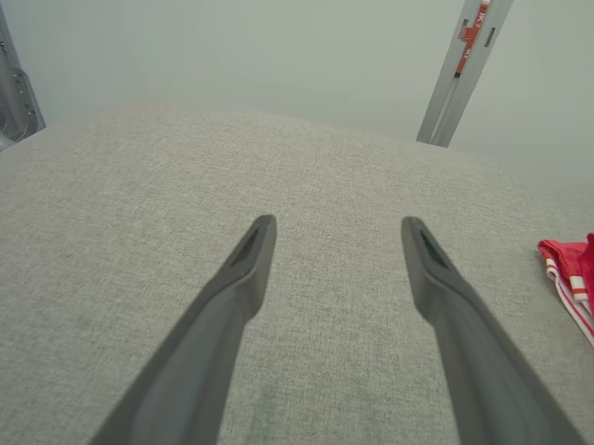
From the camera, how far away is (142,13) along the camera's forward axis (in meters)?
0.641

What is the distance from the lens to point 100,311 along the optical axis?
0.182 metres

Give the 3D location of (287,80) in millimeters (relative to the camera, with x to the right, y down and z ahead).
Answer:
(-20, -312, 676)

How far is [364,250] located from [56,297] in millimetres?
192

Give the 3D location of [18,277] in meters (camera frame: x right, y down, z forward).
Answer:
(-0.164, 0.033, 0.195)

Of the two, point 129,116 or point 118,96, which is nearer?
point 129,116

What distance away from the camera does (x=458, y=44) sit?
1.853 ft

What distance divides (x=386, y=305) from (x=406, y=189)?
138mm

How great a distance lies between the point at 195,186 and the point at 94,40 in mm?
673

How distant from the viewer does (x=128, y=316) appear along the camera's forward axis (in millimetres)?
181

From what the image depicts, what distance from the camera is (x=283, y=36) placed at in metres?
0.620

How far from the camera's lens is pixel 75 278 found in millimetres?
197

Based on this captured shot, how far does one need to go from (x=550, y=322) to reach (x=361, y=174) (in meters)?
0.193

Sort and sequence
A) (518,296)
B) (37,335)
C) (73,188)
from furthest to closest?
(73,188)
(518,296)
(37,335)

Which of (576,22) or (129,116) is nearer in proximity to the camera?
(129,116)

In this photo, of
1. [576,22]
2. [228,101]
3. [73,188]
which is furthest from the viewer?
[228,101]

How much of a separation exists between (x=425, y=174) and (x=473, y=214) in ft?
0.237

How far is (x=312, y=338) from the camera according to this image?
0.178 meters

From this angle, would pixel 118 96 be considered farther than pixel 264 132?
Yes

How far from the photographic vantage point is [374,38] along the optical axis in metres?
0.588

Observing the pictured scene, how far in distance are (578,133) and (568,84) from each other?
0.123 metres

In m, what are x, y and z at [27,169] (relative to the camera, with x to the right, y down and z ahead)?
(-0.232, -0.046, 0.280)

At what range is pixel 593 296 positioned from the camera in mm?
197
